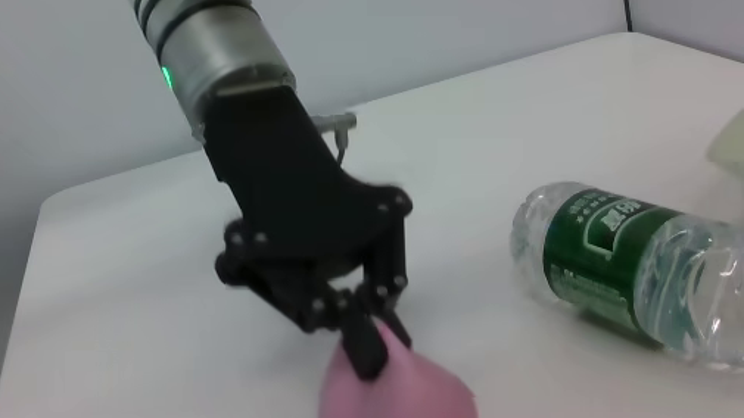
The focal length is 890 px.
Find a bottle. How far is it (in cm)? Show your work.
Position in the image: (653, 268)
Endpoints: (620, 323), (653, 204)
Apparent size = sqrt((653 - 620)^2 + (323 - 204)^2) = 123 px
Physical size: about 5.7 cm
Depth = focal length * physical size / apparent size = 890 * 5.7 / 123 = 41.2 cm
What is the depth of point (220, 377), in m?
0.477
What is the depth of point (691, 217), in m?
0.405
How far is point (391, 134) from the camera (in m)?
0.772
